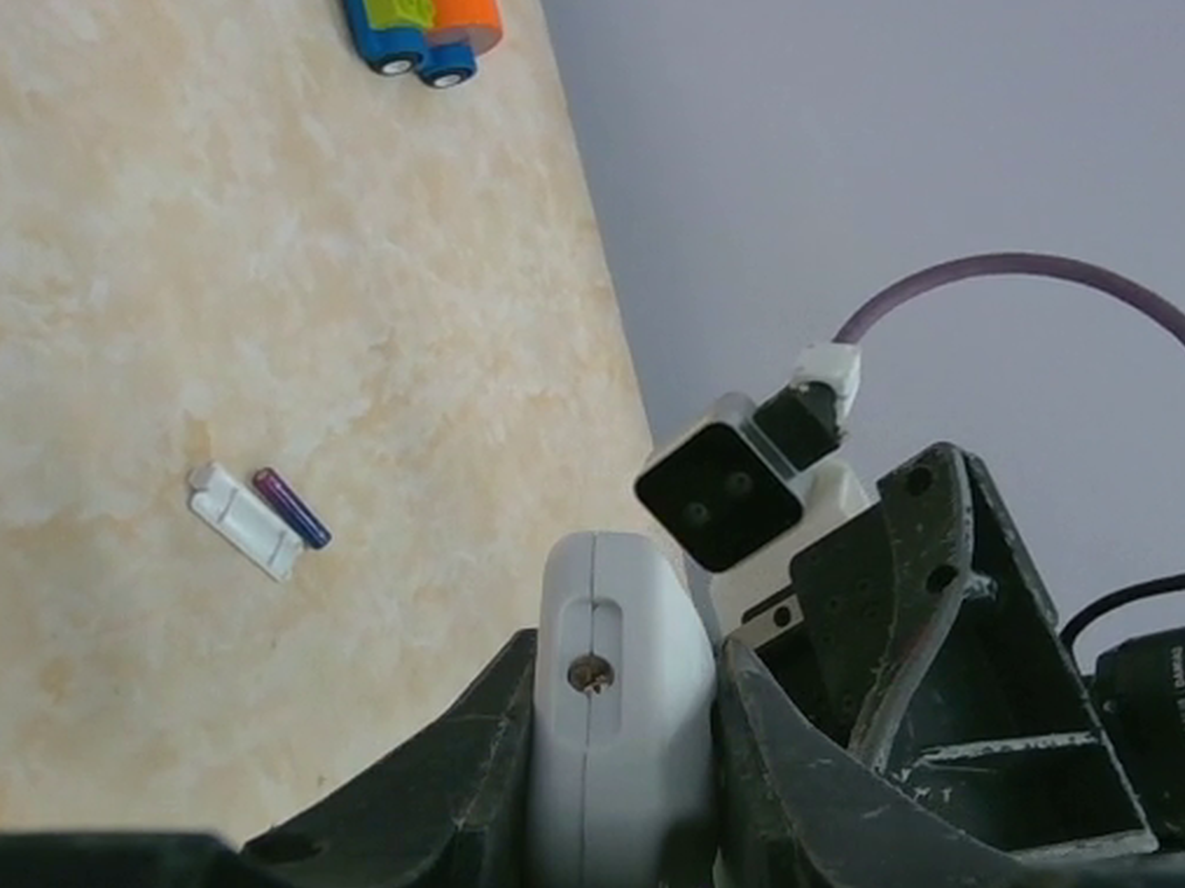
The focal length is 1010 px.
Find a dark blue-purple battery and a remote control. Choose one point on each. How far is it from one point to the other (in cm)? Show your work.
Dark blue-purple battery: pixel (295, 505), depth ≈ 44.4 cm
Remote control: pixel (625, 720), depth ≈ 10.7 cm
Difference in the image plane ≈ 14.9 cm
Depth difference = 44.4 − 10.7 = 33.7 cm
Distance = √(difference in the image plane² + depth difference²) = √(14.9² + 33.7²) = 36.8 cm
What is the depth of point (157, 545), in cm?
38.6
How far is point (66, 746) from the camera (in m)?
0.342
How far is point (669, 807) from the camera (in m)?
0.105
